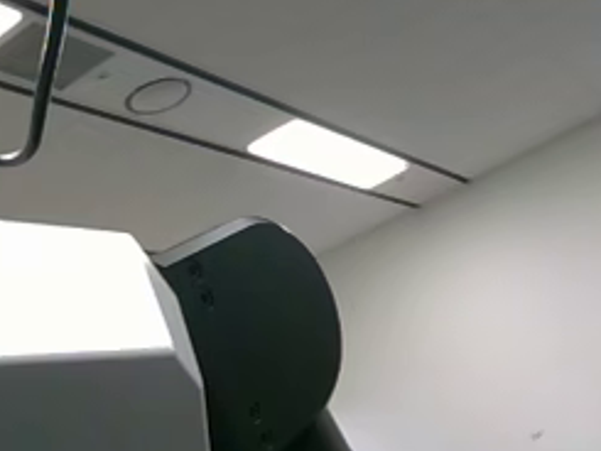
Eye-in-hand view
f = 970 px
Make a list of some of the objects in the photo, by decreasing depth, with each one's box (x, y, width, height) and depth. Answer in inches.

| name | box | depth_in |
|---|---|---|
| rectangular ceiling light | [248, 120, 159, 69] | 170.6 |
| round ceiling speaker | [125, 76, 69, 42] | 137.1 |

